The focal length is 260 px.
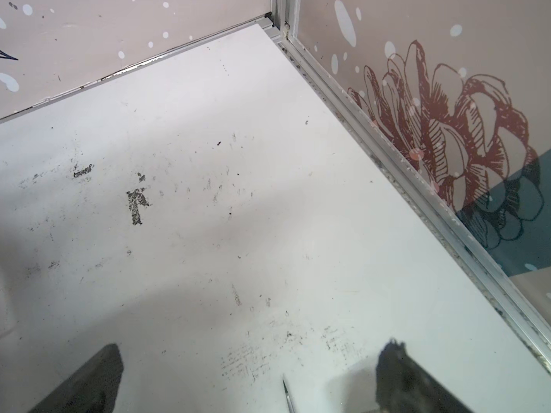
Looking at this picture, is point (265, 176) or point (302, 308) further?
point (265, 176)

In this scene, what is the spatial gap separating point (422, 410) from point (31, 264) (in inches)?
14.44

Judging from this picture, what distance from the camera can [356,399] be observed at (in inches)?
9.28

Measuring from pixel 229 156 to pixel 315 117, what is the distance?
13.1 centimetres

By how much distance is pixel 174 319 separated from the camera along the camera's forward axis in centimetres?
25.3

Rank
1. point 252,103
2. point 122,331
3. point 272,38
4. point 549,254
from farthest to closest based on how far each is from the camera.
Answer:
1. point 272,38
2. point 252,103
3. point 549,254
4. point 122,331

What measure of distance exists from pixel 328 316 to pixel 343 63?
0.359m

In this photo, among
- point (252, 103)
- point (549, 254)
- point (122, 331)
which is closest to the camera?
point (122, 331)

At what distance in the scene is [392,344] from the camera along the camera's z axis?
0.256 meters

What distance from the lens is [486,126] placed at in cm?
28.6

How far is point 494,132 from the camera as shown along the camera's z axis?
0.282 meters

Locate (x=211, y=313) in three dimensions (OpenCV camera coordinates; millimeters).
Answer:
(-65, 101, 257)

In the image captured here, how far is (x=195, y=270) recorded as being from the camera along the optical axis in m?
0.275

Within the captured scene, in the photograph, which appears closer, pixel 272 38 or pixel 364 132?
pixel 364 132

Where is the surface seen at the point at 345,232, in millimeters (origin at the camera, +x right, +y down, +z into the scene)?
(76, 27, 301)

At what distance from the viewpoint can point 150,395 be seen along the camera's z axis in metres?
0.225

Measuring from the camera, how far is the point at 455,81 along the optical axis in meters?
0.292

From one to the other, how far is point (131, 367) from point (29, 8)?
437 millimetres

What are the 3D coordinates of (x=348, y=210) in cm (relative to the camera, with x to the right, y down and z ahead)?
(8.2, 0.4, 31.2)

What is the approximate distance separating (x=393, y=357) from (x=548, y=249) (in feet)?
0.996

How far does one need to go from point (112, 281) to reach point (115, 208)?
0.274ft

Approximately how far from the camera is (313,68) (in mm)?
466

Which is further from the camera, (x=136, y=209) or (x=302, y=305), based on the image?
(x=136, y=209)
